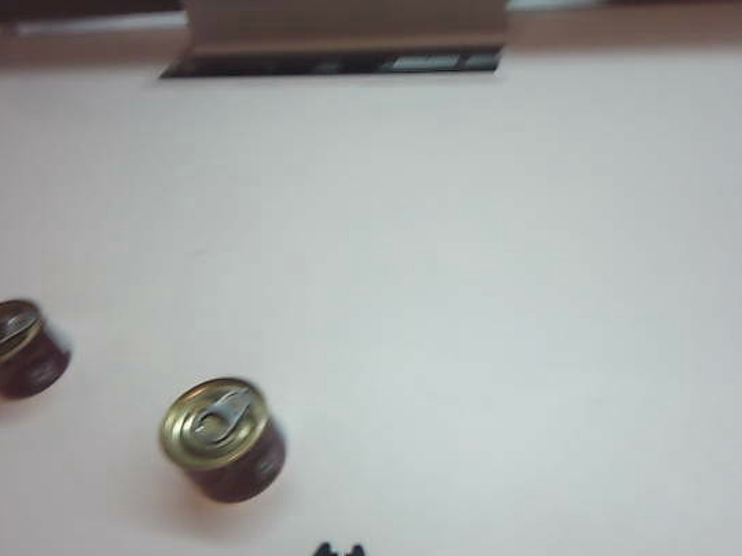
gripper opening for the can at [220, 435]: 64 mm
